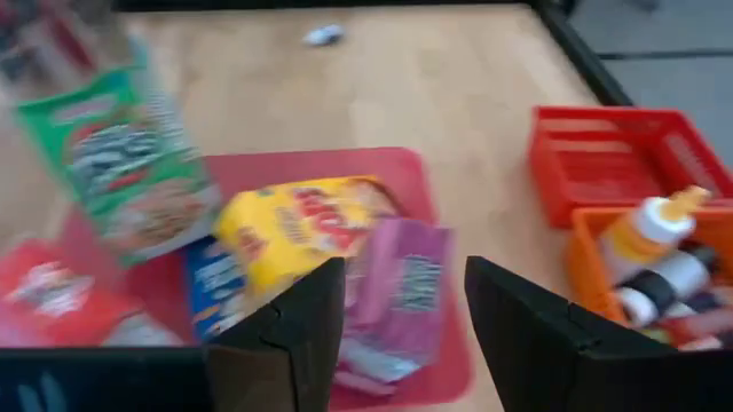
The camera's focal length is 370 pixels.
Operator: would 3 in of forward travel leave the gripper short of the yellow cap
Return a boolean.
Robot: True
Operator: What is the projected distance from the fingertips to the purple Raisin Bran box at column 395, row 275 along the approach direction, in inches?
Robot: 2.2 in
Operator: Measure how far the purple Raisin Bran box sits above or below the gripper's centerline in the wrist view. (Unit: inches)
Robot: Down: 1.4 in
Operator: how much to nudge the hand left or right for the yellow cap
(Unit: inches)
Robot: Right: 7.1 in
